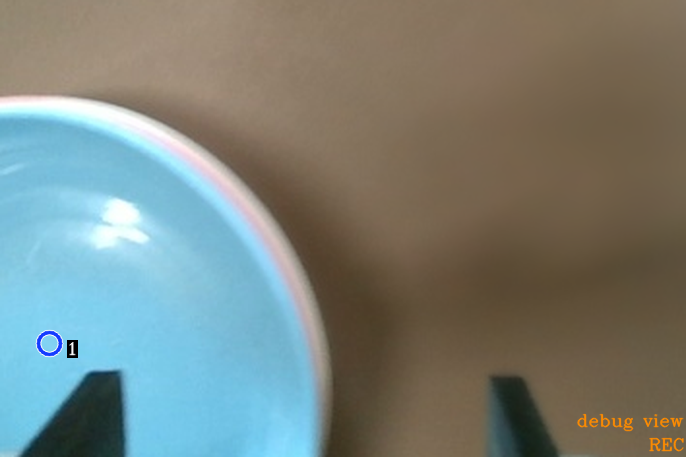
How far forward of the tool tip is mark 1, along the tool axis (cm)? 11.8 centimetres
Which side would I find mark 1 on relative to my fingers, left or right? Left
